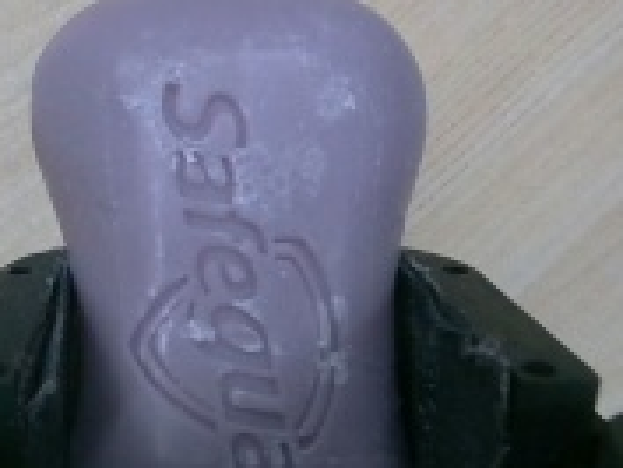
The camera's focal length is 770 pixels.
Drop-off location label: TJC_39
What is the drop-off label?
TJC_39
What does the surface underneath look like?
It is pale and has a diagonal wood-grain pattern.
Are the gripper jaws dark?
Yes, they're black.
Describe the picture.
A purple bar of soap with engraved lettering sits between two black gripper jaws above a pale wood-grain surface.
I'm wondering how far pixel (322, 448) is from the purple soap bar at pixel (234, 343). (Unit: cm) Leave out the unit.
1.4
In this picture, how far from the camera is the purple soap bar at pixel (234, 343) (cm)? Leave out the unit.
7.9
